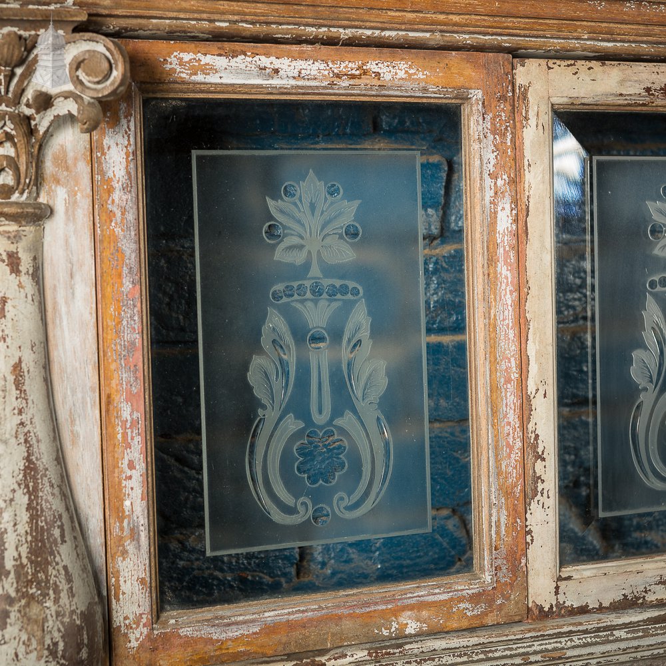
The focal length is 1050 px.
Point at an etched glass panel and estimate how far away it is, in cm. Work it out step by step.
Location: (182, 341)
Opposite edges: (298, 593), (302, 102)
Size in pixels = sqrt((302 - 298)^2 + (593 - 102)^2) = 491 px
Physical size: about 39.0 cm
Distance = focal length * physical size / size in pixels = 1050 * 39.0 / 491 = 83.4 cm
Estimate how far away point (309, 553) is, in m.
0.846
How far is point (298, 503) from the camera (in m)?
0.844
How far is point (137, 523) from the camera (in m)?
0.803
